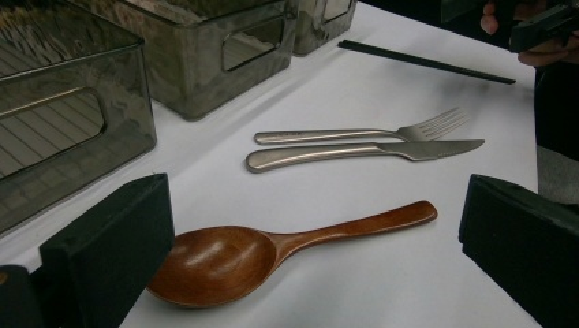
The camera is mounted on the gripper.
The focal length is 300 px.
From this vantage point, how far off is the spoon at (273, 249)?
0.163 m or so.
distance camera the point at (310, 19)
Depth: 0.326 m.
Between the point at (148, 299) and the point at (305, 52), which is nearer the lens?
The point at (148, 299) is closer to the camera.
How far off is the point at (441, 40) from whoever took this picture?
I'd say 0.477 m.
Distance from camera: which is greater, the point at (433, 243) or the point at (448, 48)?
The point at (448, 48) is farther.
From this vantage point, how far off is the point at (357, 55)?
About 0.385 m.
